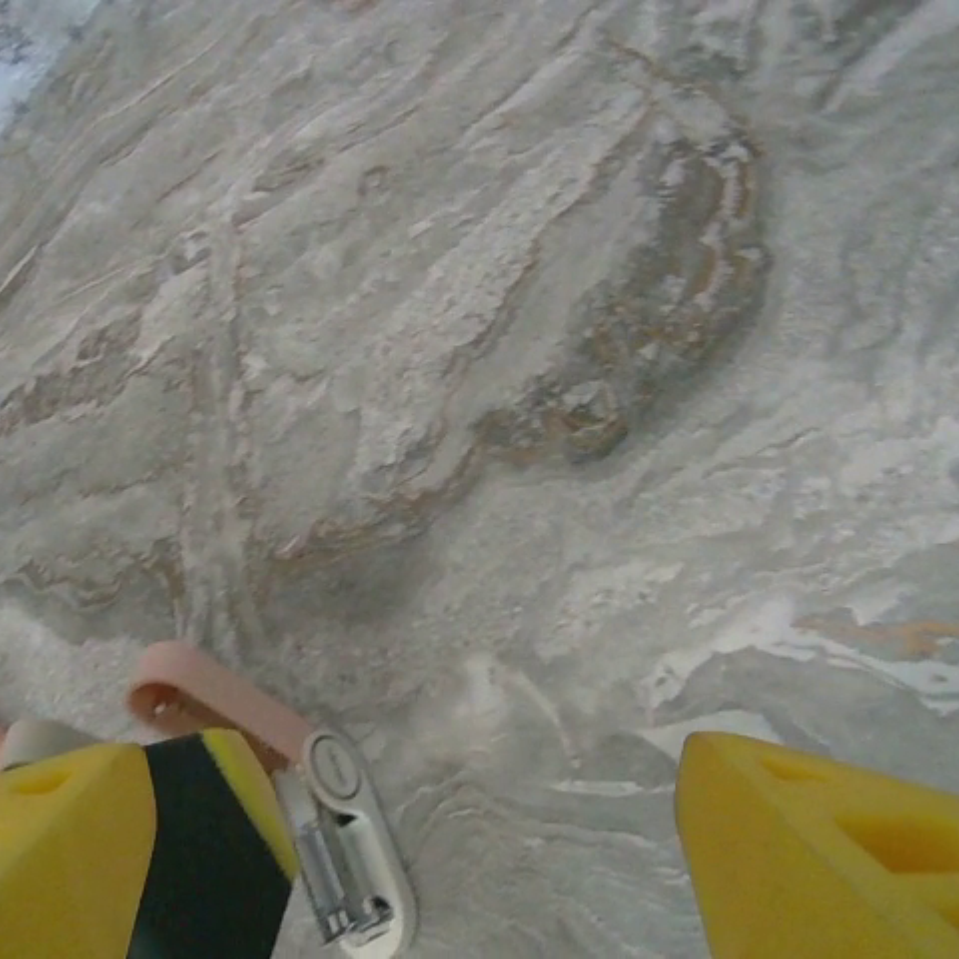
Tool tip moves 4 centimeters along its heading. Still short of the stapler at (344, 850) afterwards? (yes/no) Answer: yes
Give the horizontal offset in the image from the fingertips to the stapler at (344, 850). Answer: 1.9 centimeters left
